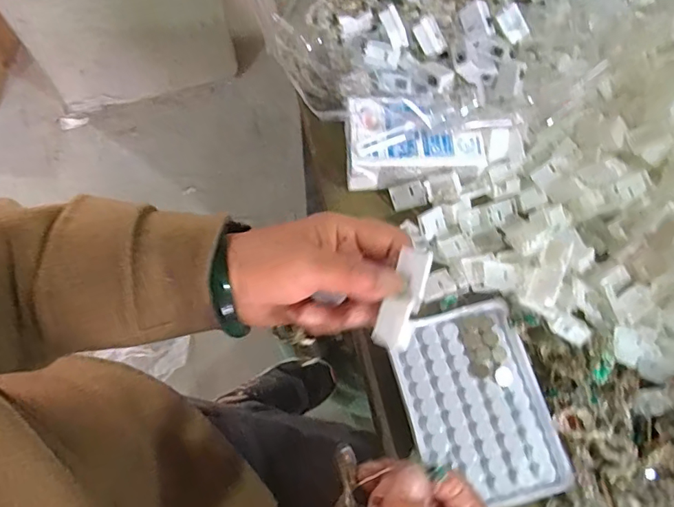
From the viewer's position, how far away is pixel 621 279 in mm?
350

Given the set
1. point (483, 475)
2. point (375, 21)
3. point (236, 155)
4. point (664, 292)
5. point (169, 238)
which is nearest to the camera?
point (169, 238)

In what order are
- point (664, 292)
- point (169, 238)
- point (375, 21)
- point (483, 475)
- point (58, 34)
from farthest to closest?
point (58, 34)
point (375, 21)
point (664, 292)
point (483, 475)
point (169, 238)

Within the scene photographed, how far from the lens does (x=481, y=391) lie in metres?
0.33

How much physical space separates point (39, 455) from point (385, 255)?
0.628ft

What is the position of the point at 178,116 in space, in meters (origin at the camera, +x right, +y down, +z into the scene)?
(-0.417, -0.359, 1.265)

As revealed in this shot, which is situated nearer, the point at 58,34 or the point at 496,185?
the point at 496,185

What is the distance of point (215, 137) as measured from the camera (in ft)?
4.22

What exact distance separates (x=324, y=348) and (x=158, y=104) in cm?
77.9

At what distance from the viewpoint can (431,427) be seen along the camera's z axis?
32.4cm

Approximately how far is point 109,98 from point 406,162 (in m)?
1.09

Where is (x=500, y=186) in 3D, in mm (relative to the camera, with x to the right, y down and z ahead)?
(132, -54, 389)

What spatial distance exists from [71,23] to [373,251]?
1048mm

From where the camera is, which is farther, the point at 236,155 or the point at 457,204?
the point at 236,155

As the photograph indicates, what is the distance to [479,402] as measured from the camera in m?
0.33

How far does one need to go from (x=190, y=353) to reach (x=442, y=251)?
82.2 cm

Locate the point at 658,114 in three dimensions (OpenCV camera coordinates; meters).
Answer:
(0.245, -0.106, 0.367)

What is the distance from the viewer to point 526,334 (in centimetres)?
35.2

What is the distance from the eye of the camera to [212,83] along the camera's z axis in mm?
1268

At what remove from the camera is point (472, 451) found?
31.8 centimetres

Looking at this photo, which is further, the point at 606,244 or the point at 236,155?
the point at 236,155

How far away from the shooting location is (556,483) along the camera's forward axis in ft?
1.02

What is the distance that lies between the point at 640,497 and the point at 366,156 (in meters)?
0.29
